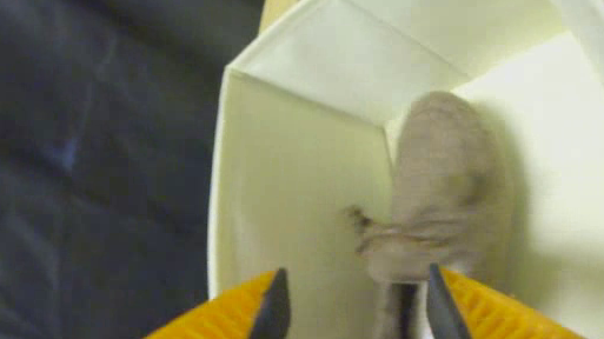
Say the depth of pixel 100,5. Tell me briefly.
Roughly 62.9 cm.

Point to the storage box, then give the depth in cm. Don't guess: give "unknown" if it isn't shown.
296,193, 25.9 cm

Figure out whether pixel 80,174 or pixel 518,188 is nearer the camera. Tell me briefly.
That's pixel 518,188.

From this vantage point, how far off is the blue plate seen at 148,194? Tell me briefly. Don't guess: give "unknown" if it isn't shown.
unknown

